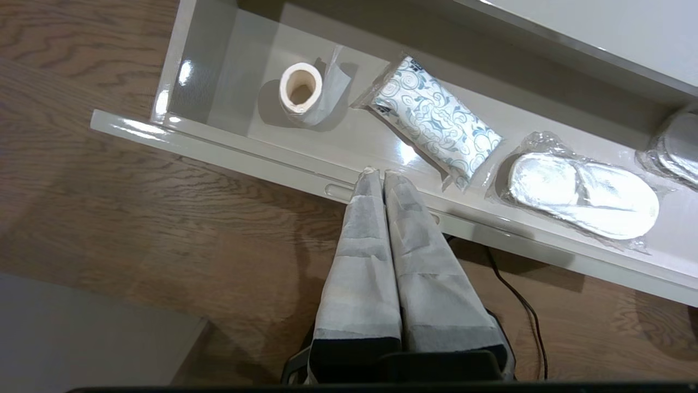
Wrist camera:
Tell me if the slot handle at (341, 191) is farther away than pixel (525, 371).
a: Yes b: No
b
Tell me if pixel (114, 241) is farther away than pixel (387, 52).
a: No b: Yes
b
Tell me if pixel (523, 24) is farther away than pixel (260, 225).
a: Yes b: No
b
Tell me if pixel (218, 304) is farther away than pixel (661, 119).
a: Yes b: No
a
Estimate the true distance between pixel (114, 241) and the slot handle at (341, 191).
a: 47 centimetres b: 83 centimetres
b
Distance from pixel (387, 52) to pixel (260, 225)?
a: 58 centimetres b: 88 centimetres
a
Compute the norm of the vector from pixel (525, 371) to pixel (661, 119).
a: 82 centimetres b: 176 centimetres
a
How far do you reckon pixel (523, 24) is from pixel (218, 304)?
a: 61 centimetres b: 141 centimetres c: 213 centimetres d: 93 centimetres
d
